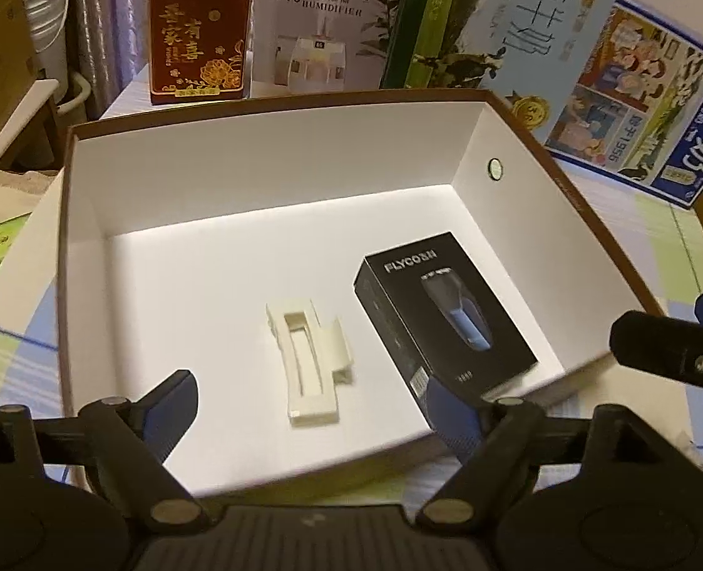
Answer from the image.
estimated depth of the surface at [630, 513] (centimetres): 5.5
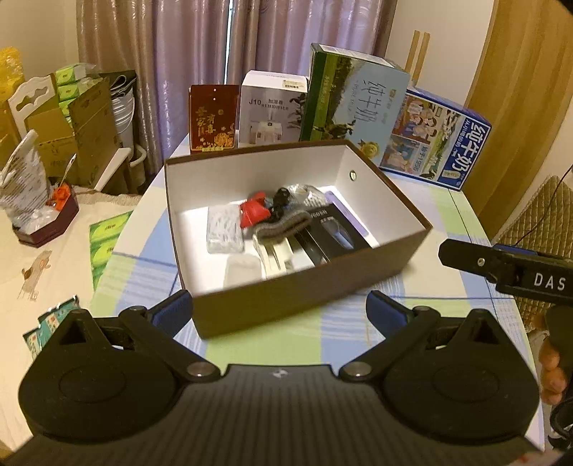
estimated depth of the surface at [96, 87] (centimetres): 83.7
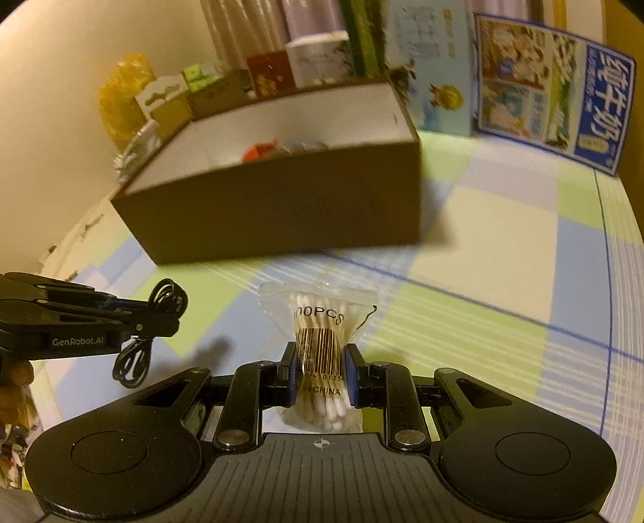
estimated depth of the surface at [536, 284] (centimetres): 23.7
